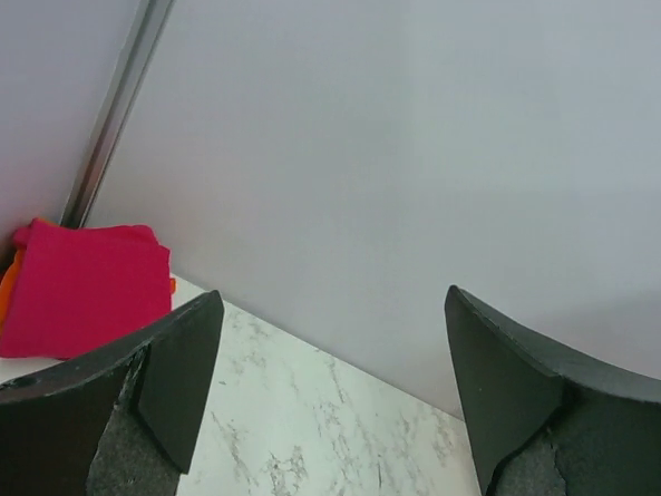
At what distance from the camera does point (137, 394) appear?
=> 8.7 centimetres
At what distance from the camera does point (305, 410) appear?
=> 72.2 centimetres
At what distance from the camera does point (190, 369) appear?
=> 11.8 centimetres
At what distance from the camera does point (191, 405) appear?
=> 11.8 centimetres
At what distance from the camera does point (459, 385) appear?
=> 13.4 centimetres
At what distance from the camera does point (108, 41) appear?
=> 53.6 centimetres
